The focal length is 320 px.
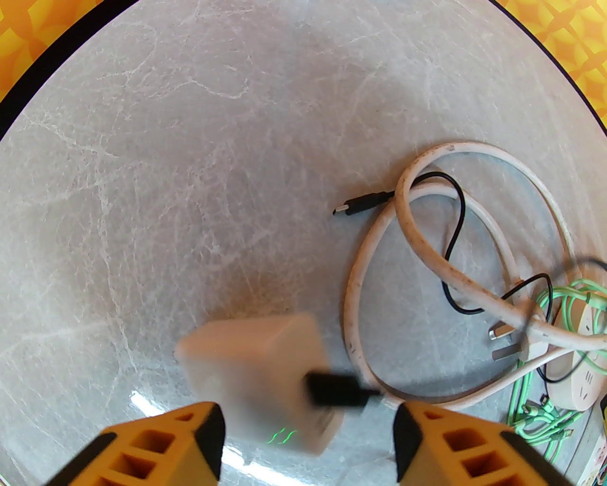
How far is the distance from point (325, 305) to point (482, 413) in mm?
137

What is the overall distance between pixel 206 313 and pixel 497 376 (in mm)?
185

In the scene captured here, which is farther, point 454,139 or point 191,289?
point 454,139

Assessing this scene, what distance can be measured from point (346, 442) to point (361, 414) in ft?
0.061

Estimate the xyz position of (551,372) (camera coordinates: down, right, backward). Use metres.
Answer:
(0.097, 0.206, -0.180)

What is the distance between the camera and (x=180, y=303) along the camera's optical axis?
0.143m

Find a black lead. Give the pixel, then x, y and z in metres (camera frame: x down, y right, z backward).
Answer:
(339, 391), at (0.051, 0.014, -0.111)

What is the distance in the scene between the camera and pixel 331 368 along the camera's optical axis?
0.151m

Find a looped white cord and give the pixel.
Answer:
[473,147]

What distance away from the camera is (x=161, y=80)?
15.4 cm

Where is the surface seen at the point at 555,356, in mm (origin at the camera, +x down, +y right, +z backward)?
(71, 178, -156)

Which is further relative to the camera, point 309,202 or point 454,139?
point 454,139

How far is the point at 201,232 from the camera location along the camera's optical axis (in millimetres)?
149

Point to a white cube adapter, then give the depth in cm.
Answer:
[246, 360], 10.3 cm

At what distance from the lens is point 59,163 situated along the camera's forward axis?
5.42 inches

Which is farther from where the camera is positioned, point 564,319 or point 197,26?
point 564,319

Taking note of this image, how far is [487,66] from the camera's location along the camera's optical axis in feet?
0.674

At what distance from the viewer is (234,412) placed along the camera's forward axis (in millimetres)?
112

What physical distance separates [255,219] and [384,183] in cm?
7.3

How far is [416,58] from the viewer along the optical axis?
0.617ft
